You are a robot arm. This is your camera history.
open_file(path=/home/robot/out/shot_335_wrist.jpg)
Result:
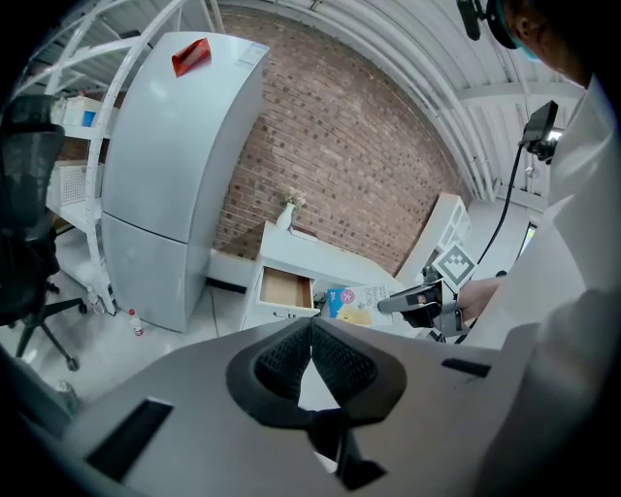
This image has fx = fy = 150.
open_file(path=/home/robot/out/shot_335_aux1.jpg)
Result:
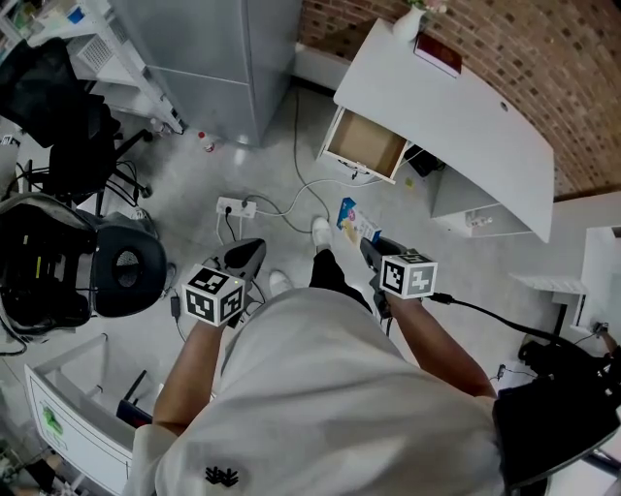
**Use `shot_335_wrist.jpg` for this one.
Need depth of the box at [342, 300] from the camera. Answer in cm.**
30.5

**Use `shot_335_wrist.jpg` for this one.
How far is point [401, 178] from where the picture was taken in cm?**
142.6

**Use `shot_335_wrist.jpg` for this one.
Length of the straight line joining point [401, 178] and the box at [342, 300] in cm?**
170.9

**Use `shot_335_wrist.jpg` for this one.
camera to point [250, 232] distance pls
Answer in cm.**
122.4

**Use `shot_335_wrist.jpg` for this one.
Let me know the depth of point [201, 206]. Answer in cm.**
56.8

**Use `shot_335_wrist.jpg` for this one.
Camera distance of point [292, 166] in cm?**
110.6

